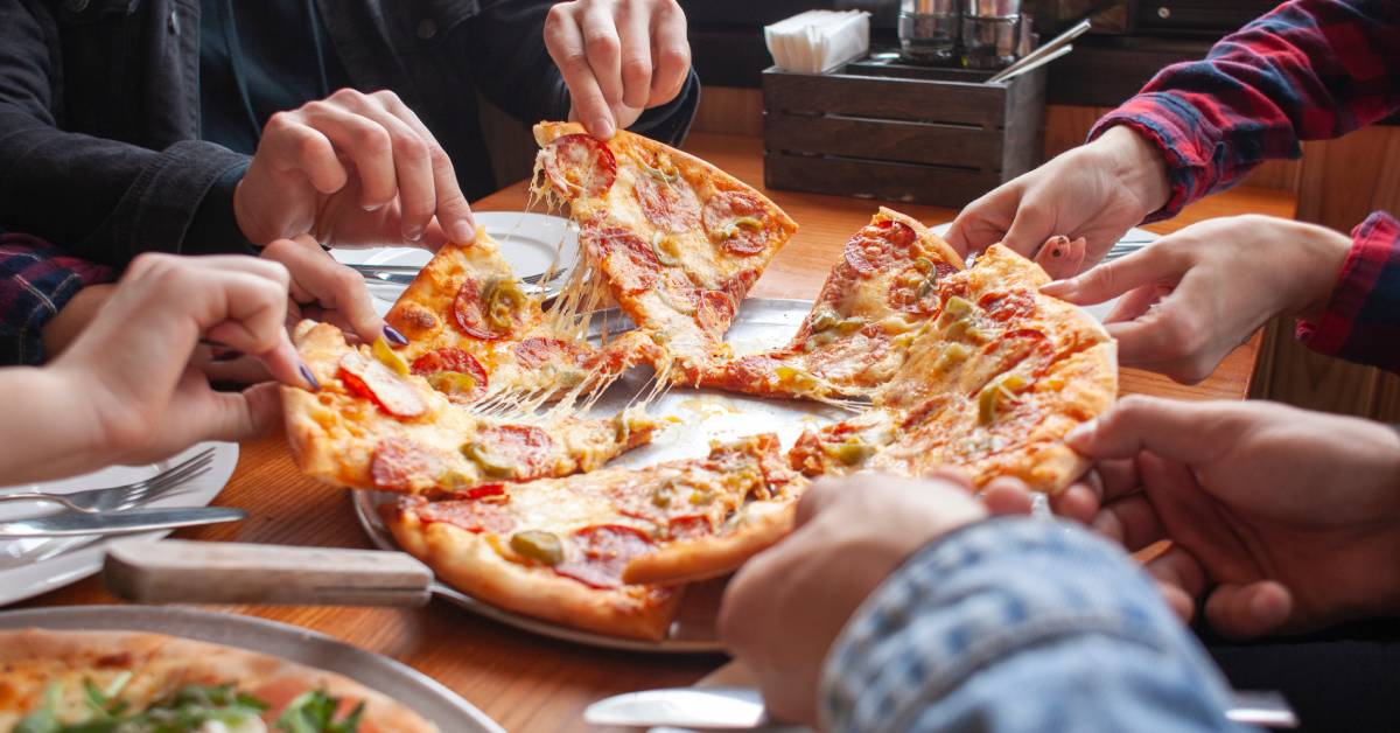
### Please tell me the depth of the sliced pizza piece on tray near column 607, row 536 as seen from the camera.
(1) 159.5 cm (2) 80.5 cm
2

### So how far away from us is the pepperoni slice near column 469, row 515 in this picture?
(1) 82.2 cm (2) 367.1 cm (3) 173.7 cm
1

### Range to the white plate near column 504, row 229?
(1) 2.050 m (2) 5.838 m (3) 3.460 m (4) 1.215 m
4

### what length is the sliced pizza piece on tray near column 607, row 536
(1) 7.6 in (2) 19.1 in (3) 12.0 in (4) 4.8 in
1

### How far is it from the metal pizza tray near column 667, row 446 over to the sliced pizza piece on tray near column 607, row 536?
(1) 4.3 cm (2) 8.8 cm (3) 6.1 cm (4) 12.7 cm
4

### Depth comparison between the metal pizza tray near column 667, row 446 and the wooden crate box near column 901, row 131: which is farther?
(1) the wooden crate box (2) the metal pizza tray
1

